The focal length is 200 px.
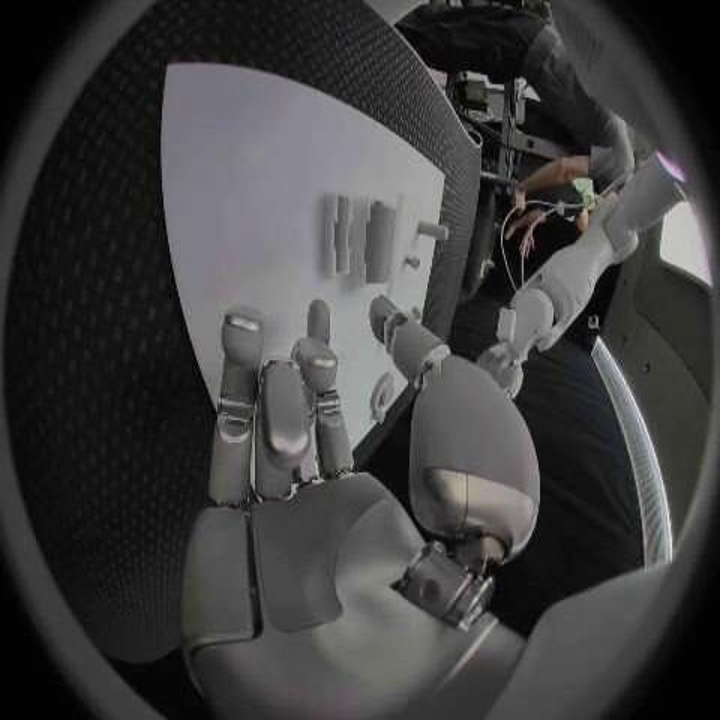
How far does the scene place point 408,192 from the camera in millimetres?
214

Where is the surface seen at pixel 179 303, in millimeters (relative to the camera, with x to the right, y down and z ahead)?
(-102, -26, 89)

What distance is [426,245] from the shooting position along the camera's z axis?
11.88 inches

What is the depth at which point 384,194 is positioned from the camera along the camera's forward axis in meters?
0.183

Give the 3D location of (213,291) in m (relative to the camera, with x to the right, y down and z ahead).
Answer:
(-0.084, -0.032, 0.100)

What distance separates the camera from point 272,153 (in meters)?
0.094

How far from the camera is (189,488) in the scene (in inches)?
4.84

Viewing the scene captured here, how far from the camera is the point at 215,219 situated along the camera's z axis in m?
0.086

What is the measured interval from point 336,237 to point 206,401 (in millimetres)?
146

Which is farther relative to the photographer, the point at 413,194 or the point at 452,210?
the point at 452,210

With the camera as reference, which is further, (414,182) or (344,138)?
(414,182)

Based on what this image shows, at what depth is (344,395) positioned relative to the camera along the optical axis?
25.8cm

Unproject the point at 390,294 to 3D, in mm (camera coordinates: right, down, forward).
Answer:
(49, -68, 260)

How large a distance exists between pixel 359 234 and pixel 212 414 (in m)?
0.179

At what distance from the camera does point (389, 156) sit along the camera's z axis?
0.550 feet

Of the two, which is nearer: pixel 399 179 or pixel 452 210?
pixel 399 179

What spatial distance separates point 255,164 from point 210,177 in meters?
0.028

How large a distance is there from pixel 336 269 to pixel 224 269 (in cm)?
9.3

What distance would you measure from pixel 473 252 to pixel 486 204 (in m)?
0.290

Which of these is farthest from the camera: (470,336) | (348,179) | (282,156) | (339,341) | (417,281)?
(470,336)

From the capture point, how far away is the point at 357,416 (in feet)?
1.029

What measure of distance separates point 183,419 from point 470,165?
0.658 m

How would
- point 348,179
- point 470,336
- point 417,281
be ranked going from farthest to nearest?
point 470,336 > point 417,281 > point 348,179
